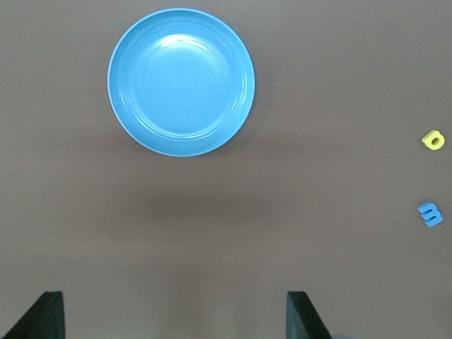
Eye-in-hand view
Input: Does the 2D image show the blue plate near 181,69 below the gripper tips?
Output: no
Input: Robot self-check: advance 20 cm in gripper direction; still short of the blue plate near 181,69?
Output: yes
